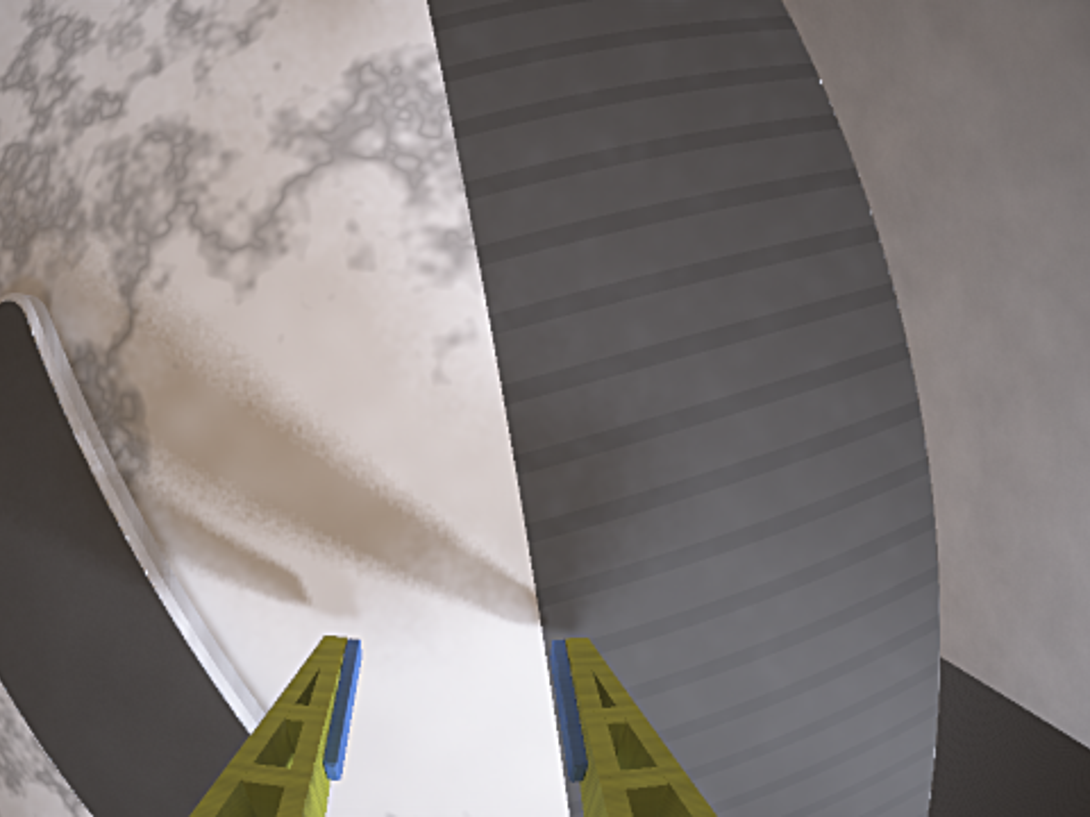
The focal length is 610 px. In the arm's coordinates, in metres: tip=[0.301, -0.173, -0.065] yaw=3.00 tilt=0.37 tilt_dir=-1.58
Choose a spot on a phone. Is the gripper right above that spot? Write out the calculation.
Phone: pixel (66, 573)
Where the gripper would land: (458, 636)
Gap right in the image: about -0.086 m
Gap up in the image: about 0.009 m
Image right, in the arm's axes = (cos(yaw), sin(yaw)) = (cos(3.00), sin(3.00)) = (-0.990, 0.141)
Image up, in the arm's axes = (-sin(yaw), cos(yaw)) = (-0.141, -0.990)
Move = gap right * image right + gap up * image up = -0.086 * (-0.990, 0.141) + 0.009 * (-0.141, -0.990) = (0.084, -0.021) m
New position = tip + move = (0.301, -0.173) + (0.084, -0.021) = (0.385, -0.194) m
Distance to move = sqrt(0.084^2 + (-0.021)^2) = 0.087 m
Lined up (within 0.02 m)? 0.087 >= 0.02, so no
